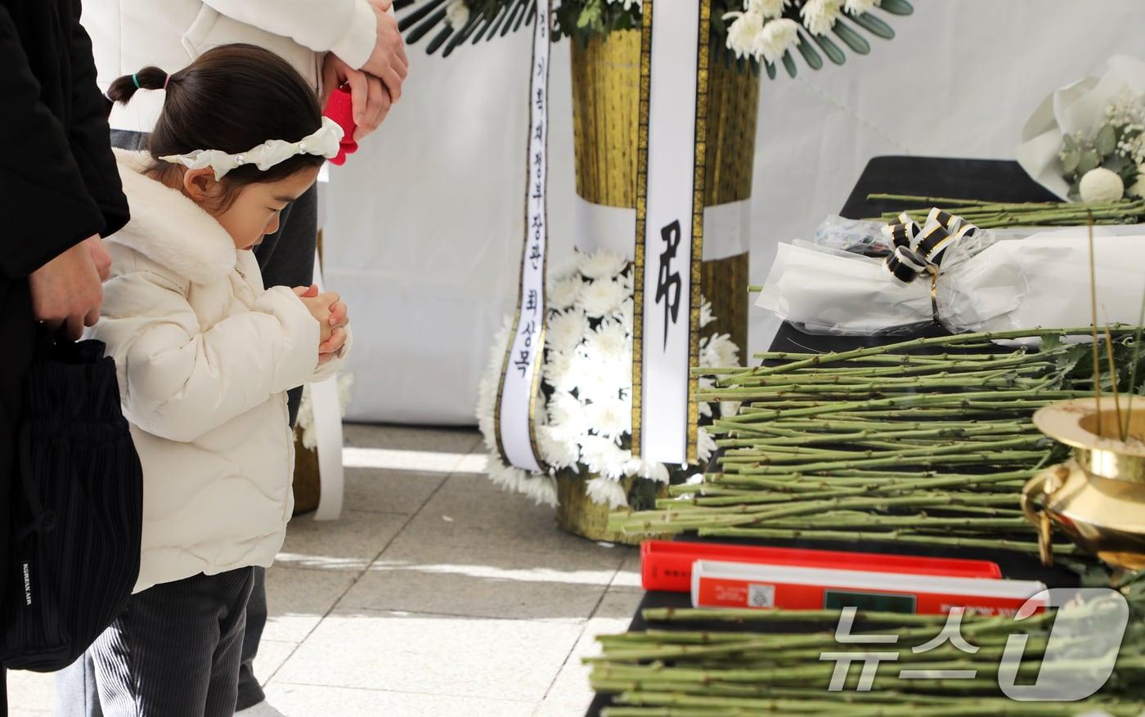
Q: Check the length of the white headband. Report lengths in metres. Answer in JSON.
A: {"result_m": 0.18}
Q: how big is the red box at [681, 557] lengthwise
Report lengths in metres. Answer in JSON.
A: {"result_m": 0.27}
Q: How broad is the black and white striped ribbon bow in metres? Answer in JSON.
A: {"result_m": 0.09}
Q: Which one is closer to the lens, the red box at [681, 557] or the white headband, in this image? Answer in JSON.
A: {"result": "red box"}
